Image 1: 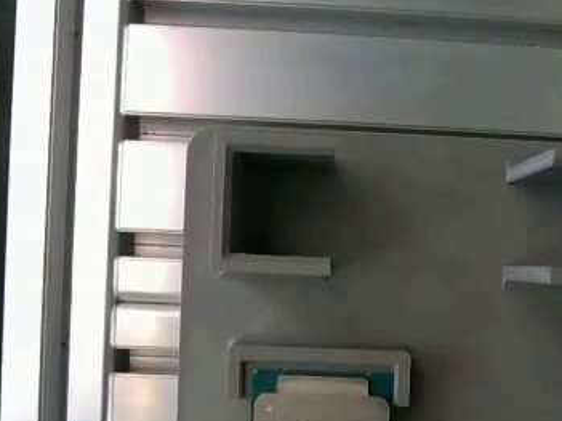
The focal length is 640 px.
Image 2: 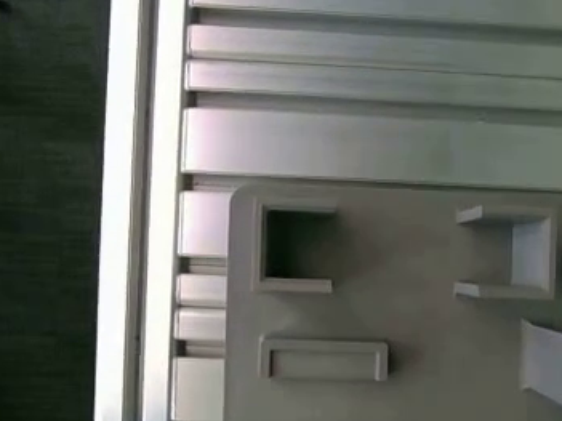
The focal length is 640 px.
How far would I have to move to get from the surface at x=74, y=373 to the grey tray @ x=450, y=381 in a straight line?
98.1 centimetres
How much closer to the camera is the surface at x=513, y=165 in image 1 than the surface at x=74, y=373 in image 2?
92.6 centimetres
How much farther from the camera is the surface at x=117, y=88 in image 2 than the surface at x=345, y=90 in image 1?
9.1 centimetres
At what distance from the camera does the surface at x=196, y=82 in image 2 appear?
31.1 centimetres
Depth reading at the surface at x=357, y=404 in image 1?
19.2 centimetres
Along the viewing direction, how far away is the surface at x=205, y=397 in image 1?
20.9 centimetres
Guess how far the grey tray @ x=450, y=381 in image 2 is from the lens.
29.2 centimetres
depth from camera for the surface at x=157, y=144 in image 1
22.2 centimetres
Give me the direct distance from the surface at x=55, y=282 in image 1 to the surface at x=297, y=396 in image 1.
9.3 centimetres
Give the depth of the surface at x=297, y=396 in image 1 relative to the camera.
19.3 centimetres
